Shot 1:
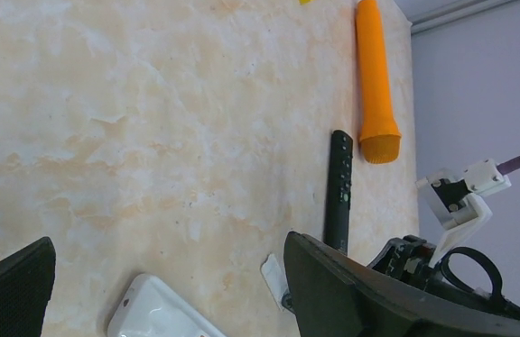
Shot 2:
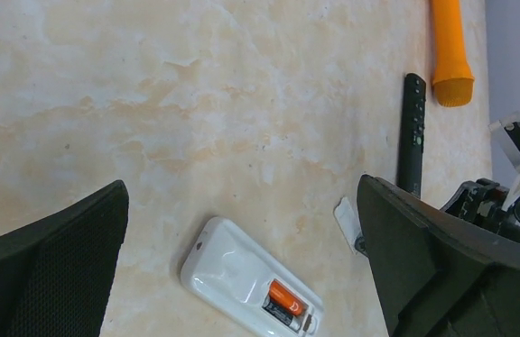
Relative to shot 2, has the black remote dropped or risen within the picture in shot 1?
dropped
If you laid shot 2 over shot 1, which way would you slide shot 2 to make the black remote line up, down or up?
down
